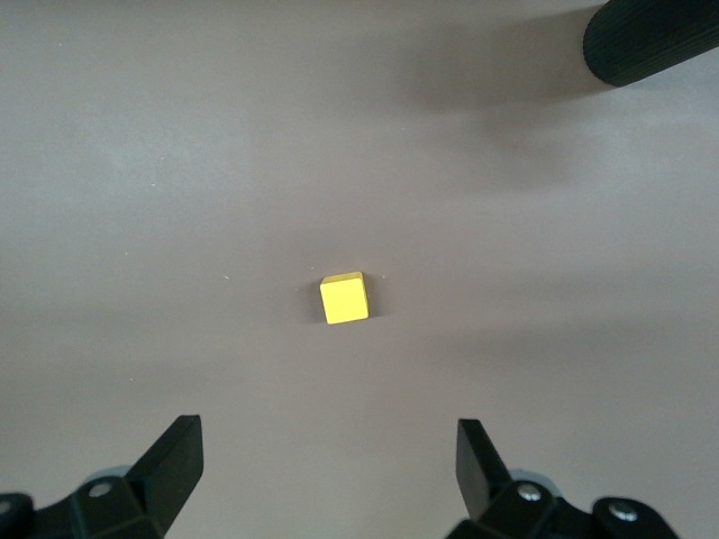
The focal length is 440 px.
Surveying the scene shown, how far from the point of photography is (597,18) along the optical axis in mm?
482

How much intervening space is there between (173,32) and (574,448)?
2.437 feet

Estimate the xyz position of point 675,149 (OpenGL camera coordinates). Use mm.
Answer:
(385, 149, -529)

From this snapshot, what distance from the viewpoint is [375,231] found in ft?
1.789

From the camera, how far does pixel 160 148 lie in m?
0.529

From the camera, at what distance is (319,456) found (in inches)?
23.66

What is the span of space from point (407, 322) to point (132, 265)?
0.361 meters

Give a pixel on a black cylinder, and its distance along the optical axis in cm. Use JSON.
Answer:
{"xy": [653, 39], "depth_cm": 39.8}

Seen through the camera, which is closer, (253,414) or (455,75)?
(455,75)

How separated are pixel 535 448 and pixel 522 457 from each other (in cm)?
2.1

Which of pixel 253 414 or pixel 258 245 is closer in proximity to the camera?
pixel 258 245

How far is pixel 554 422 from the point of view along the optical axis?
0.590m

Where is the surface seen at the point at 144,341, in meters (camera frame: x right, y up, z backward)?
(-0.288, -0.094, -0.572)

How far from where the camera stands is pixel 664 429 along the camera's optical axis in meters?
0.591

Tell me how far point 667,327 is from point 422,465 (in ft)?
1.231

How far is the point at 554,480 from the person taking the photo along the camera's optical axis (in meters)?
0.605

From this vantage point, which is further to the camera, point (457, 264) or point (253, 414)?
point (253, 414)

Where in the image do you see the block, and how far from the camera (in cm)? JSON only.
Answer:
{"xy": [344, 298], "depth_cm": 51.0}

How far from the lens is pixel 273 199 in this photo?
53.9 cm
